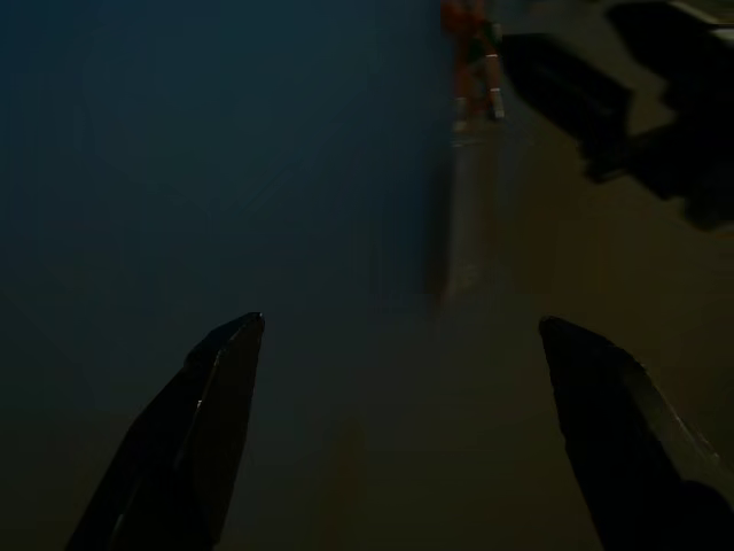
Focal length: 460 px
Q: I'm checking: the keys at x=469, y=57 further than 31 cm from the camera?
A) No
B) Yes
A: A
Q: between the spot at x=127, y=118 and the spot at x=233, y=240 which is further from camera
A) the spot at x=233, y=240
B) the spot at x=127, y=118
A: A
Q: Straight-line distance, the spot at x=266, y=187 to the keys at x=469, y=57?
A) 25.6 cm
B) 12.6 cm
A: B
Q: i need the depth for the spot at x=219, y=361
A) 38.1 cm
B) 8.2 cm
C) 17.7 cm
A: B
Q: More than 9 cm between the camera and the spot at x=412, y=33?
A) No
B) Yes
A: B
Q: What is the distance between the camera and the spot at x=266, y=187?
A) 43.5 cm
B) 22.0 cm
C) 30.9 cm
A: B
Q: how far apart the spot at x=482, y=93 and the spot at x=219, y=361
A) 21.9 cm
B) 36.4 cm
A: A
